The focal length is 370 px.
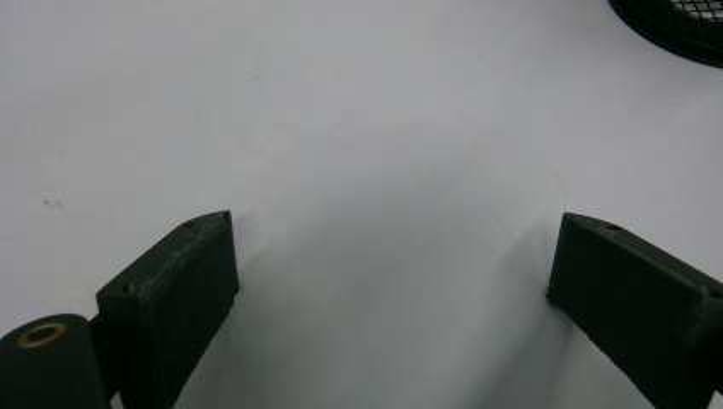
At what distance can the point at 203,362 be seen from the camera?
0.095 metres

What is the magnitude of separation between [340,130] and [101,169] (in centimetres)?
8.0

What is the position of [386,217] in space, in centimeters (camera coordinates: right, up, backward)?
(0.7, -0.4, -11.3)

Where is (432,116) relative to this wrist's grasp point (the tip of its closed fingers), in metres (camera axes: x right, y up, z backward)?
(0.015, 0.039, -0.017)

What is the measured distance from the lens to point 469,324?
0.327 ft

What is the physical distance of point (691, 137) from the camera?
12.7 cm

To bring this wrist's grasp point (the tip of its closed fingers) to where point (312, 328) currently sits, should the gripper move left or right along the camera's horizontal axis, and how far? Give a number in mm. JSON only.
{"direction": "left", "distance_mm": 23}

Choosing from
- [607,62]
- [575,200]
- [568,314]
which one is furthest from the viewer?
[607,62]

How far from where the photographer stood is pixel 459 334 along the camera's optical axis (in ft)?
0.323

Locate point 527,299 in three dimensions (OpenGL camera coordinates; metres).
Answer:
(0.046, -0.026, -0.103)

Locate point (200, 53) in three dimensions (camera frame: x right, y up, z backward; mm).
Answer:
(-63, 59, -145)

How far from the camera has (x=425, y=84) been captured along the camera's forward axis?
13.8 cm

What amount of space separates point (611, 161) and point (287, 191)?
0.107 metres

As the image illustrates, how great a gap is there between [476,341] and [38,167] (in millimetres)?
147

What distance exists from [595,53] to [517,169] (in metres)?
0.068

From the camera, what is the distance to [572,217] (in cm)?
8.3

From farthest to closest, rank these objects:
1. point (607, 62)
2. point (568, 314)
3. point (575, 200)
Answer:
1. point (607, 62)
2. point (575, 200)
3. point (568, 314)

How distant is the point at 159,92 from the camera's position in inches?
5.32

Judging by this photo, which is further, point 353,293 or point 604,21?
point 604,21

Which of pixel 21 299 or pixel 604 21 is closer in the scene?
pixel 21 299

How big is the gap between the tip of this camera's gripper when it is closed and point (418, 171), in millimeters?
22

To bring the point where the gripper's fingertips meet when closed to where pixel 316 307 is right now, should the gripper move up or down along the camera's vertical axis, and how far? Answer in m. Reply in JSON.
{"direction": "down", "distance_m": 0.021}

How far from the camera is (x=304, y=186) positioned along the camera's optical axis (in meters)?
0.118

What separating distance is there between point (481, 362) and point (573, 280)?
3.2cm

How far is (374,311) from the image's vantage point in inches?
3.98

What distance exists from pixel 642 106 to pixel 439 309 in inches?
4.23

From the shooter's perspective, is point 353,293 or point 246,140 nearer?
point 353,293
